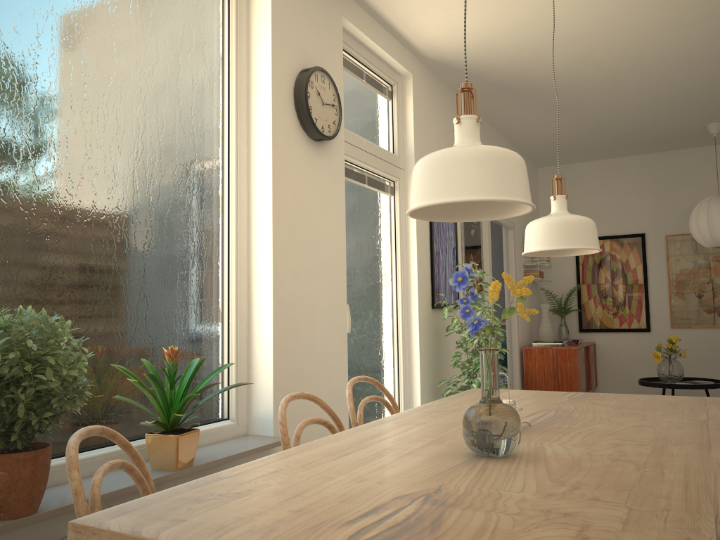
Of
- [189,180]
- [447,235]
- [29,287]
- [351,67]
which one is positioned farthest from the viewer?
[447,235]

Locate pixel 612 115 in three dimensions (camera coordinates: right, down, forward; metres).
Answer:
(2.36, -1.40, 5.84)

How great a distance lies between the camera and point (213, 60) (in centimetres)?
280

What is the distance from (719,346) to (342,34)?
18.4 feet

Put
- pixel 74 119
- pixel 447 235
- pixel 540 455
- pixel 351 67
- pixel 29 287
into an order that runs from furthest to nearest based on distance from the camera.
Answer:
pixel 447 235
pixel 351 67
pixel 74 119
pixel 29 287
pixel 540 455

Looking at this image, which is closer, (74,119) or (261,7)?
(74,119)

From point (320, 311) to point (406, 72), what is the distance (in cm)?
205

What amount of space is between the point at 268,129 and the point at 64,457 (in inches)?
63.0

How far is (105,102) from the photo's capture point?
2.26 metres

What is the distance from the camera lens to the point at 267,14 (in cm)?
292

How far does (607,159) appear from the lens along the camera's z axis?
294 inches

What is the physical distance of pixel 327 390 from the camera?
3.16m

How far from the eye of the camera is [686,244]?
699 cm

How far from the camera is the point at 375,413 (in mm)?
3853

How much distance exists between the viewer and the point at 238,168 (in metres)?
2.85

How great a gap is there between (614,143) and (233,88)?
16.9 feet

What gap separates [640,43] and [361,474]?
4192 millimetres

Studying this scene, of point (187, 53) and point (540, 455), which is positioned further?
point (187, 53)

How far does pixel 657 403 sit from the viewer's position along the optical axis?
6.37 feet

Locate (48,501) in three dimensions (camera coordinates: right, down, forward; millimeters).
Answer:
(-890, 676, 1784)

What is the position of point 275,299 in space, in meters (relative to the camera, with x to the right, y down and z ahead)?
(-0.38, 0.15, 2.81)

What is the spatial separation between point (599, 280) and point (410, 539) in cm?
718

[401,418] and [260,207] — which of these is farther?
[260,207]
